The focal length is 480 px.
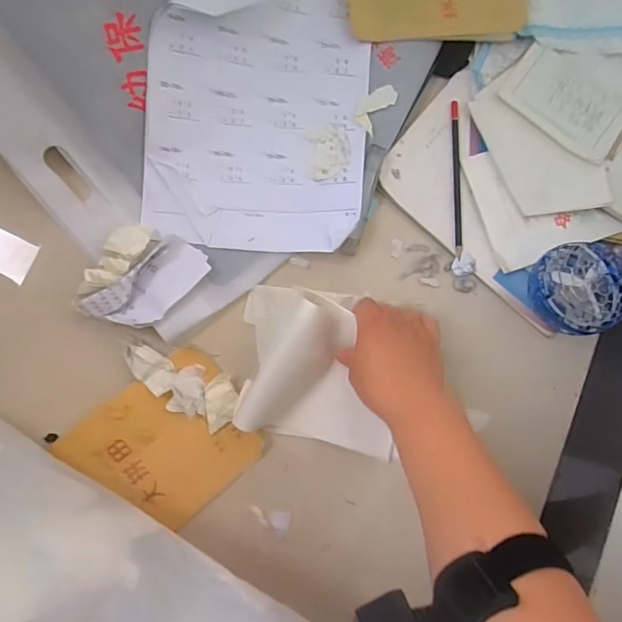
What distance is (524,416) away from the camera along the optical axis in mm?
523

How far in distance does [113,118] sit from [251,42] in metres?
0.152

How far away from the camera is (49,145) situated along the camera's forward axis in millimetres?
426

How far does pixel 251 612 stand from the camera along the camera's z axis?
32.4cm

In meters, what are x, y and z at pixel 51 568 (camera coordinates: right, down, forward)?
(-0.151, 0.150, 0.278)

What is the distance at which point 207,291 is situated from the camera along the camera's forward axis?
452 millimetres

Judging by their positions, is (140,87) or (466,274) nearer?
(140,87)

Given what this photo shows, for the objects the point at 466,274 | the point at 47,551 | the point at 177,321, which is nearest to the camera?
the point at 47,551

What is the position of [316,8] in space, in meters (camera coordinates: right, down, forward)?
(0.006, -0.302, 0.478)

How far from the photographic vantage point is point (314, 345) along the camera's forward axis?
450 mm

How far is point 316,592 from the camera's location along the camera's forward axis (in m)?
0.462

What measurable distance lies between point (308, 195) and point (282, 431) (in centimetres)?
23.0

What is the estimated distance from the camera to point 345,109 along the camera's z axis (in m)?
0.482

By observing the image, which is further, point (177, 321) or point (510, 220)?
point (510, 220)

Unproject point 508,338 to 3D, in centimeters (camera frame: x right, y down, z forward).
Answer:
(21.6, 3.0, 52.4)

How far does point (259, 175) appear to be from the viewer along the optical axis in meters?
0.478

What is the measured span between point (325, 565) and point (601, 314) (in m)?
0.361

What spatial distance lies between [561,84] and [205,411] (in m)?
0.512

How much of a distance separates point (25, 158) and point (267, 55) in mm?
245

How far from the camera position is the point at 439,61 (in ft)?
1.713

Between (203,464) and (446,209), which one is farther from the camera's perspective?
(446,209)

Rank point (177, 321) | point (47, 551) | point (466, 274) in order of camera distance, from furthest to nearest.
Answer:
point (466, 274), point (177, 321), point (47, 551)

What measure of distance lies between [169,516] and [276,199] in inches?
12.44
